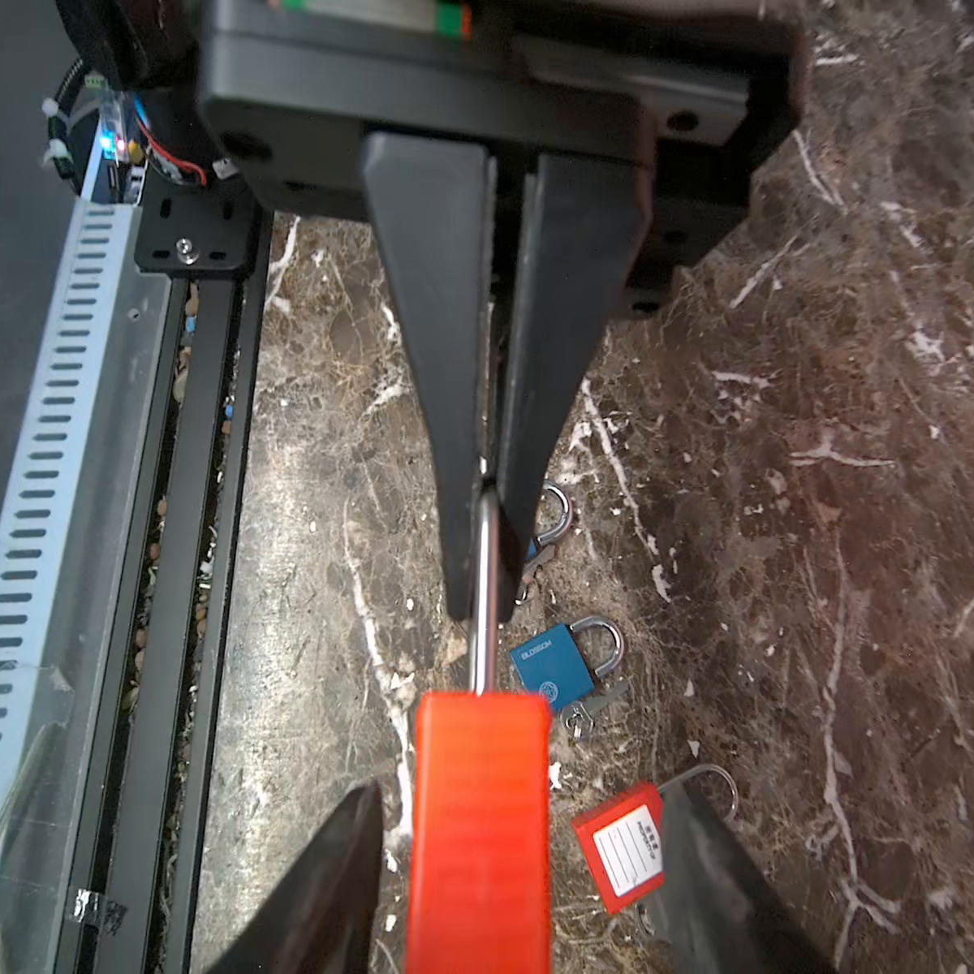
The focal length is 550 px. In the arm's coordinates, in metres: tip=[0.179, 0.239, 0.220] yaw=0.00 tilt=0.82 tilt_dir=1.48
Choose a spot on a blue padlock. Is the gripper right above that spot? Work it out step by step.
Blue padlock: at (548, 661)
Going straight down, the gripper lands at: (511, 815)
Offset right in the image ≈ 0.039 m
Offset up in the image ≈ 0.040 m
Image right, in the arm's axes = (cos(yaw), sin(yaw)) = (cos(0.00), sin(0.00)) = (1.000, 0.000)
Image up, in the arm's axes = (-sin(yaw), cos(yaw)) = (0.000, 1.000)
Move = offset right × image right + offset up × image up = 0.039 × (1.000, 0.000) + 0.040 × (0.000, 1.000) = (0.039, 0.040) m
Target = tip + move = (0.179, 0.239) + (0.039, 0.040) = (0.218, 0.279) m
Length of the move = √(0.039² + 0.040²) = 0.056 m
Lined up (within 0.02 m)? 0.056 ≥ 0.02, so no
